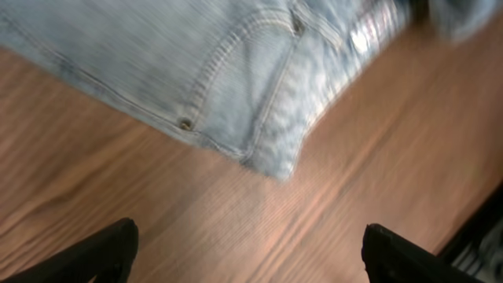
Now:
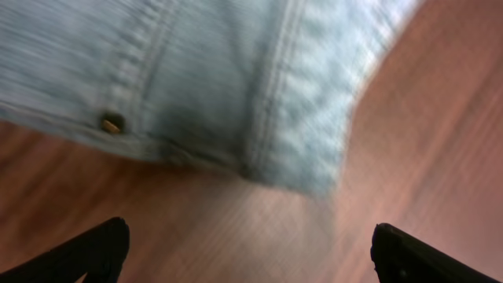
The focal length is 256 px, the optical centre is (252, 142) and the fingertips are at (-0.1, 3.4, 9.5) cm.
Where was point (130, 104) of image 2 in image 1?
[197, 117]
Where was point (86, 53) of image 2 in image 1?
[180, 89]
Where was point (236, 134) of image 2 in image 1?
[243, 139]
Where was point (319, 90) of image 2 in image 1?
[289, 123]
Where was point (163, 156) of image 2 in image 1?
[204, 146]
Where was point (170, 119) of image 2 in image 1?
[212, 126]
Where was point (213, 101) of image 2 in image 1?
[234, 120]
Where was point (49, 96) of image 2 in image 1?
[161, 108]
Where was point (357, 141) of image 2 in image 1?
[308, 155]
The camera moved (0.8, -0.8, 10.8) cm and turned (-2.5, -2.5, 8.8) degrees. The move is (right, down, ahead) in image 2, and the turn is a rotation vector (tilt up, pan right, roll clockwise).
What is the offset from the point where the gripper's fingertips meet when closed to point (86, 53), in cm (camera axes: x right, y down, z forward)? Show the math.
Same point in image 1: (180, 89)
Lens distortion: small
With the camera's turn undone = (180, 89) rotated by (2.5, 2.5, -8.8) degrees = (183, 89)
Shift in x = 183 − 86 = 97 px
Pixels from centre = 183 − 252 = -69 px
Depth = (focal length × move right − pixels from centre × move ahead) ÷ shift = (256 × 0.8 − (-69) × 10.8) ÷ 97 = (204.8 − (-745.2)) ÷ 97 = 950 ÷ 97 = 9.8 cm
Right of the camera = (x − centre x) × depth ÷ focal length = (86 − 252) × 9.8 ÷ 256 = -6.4 cm
Down from the camera = (y − centre y) × depth ÷ focal length = (53 − 142) × 9.8 ÷ 256 = -3.4 cm
Offset = (right, down, depth) − fingertips = (-6.4, -3.4, 9.8) − (-0.1, 3.4, 9.5) = (-6.3, -6.8, 0.3) cm
If I closed now, would that point be between the fingertips? no
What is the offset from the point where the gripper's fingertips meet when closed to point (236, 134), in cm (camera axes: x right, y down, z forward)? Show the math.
Same point in image 1: (243, 139)
Lens distortion: small
With the camera's turn undone = (243, 139) rotated by (2.5, 2.5, -8.8) degrees = (253, 128)
Shift in x = 253 − 236 = 17 px
Pixels from centre = 253 − 252 = 1 px
Depth = (focal length × move right − pixels from centre × move ahead) ÷ shift = (256 × 0.8 − 1 × 10.8) ÷ 17 = (204.8 − 10.8) ÷ 17 = 194 ÷ 17 = 11.4 cm
Right of the camera = (x − centre x) × depth ÷ focal length = (236 − 252) × 11.4 ÷ 256 = -0.7 cm
Down from the camera = (y − centre y) × depth ÷ focal length = (134 − 142) × 11.4 ÷ 256 = -0.4 cm
Offset = (right, down, depth) − fingertips = (-0.7, -0.4, 11.4) − (-0.1, 3.4, 9.5) = (-0.6, -3.8, 1.9) cm
If I closed now, would that point be between the fingertips? no
